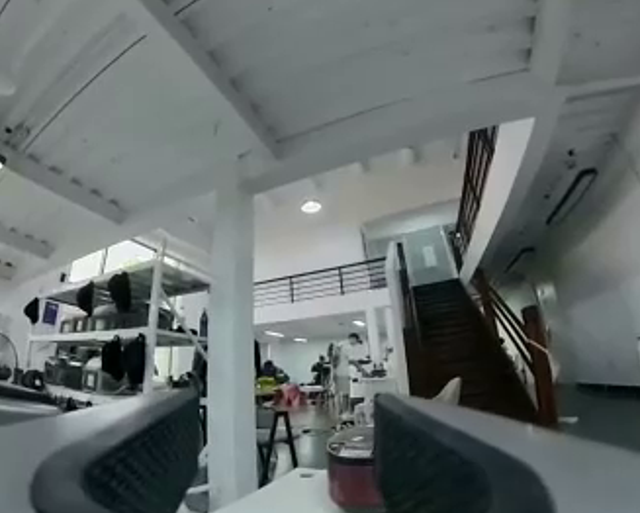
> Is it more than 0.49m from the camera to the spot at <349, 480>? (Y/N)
Y
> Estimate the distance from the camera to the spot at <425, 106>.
The z-distance from the camera to the spot at <425, 106> is 1.86m.
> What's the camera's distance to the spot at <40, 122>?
The spot at <40, 122> lies at roughly 1.54m from the camera.
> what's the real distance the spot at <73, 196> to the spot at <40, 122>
A straight line from the spot at <73, 196> to the spot at <40, 122> would be 0.87m long.
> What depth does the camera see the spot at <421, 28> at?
Judging by eye, the spot at <421, 28> is 1.43m from the camera.
